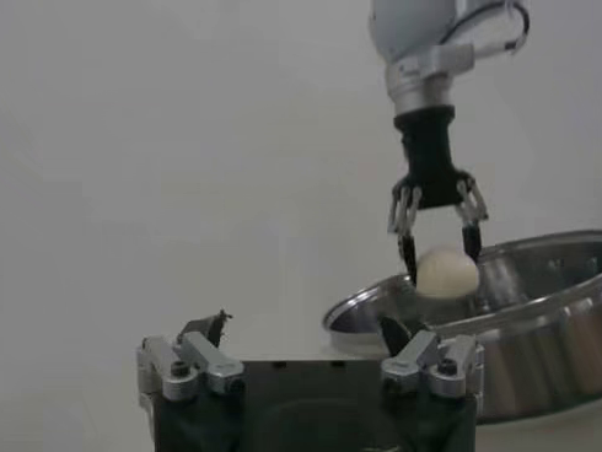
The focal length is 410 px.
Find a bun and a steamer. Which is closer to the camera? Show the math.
Bun: at (447, 273), depth ≈ 42.6 cm
Steamer: at (574, 322), depth ≈ 26.5 cm
Compare the depths: 26.5 < 42.6
Closer: steamer
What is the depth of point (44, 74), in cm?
59.6
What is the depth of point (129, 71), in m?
0.619
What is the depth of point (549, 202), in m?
0.802
